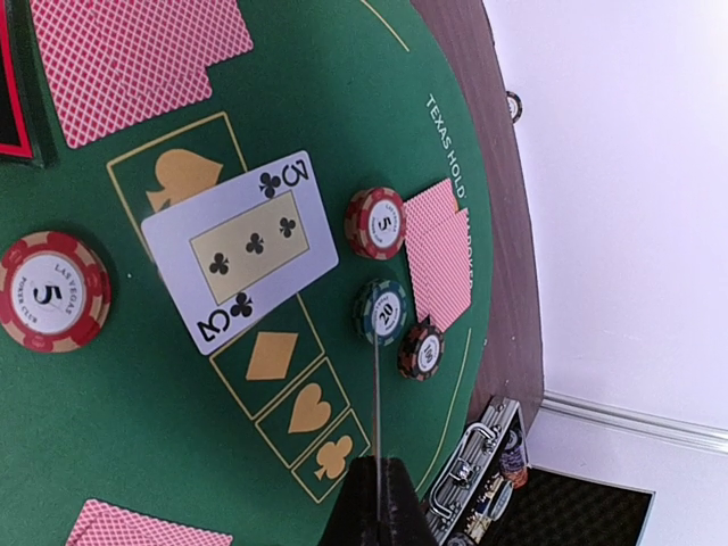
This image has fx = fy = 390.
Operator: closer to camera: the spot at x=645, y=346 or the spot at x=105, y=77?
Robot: The spot at x=105, y=77 is the nearer one.
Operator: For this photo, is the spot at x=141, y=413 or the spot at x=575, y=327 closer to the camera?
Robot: The spot at x=141, y=413 is closest.
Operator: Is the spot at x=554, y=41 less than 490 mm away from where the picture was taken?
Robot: yep
